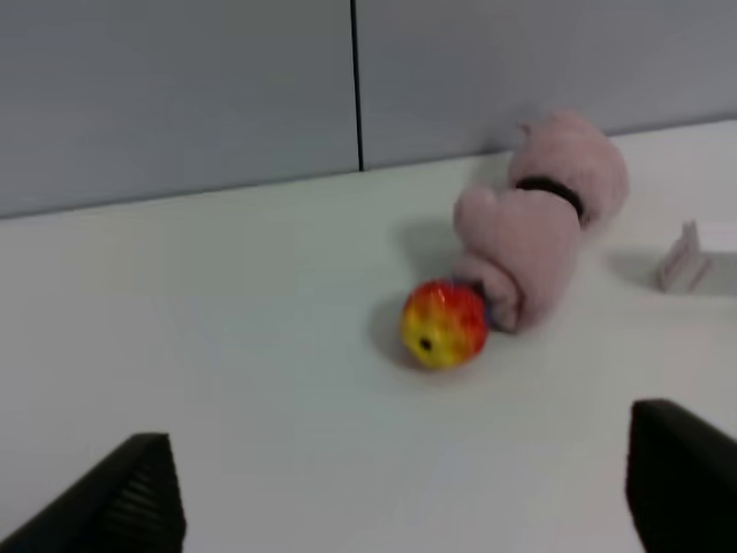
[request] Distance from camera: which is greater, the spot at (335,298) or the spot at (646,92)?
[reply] the spot at (646,92)
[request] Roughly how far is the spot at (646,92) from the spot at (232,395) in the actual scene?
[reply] 48.1 centimeters
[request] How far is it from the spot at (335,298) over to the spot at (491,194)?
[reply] 15.1 centimeters
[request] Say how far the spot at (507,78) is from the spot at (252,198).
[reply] 25.5 centimeters
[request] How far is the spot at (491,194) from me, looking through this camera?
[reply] 51.2 centimeters
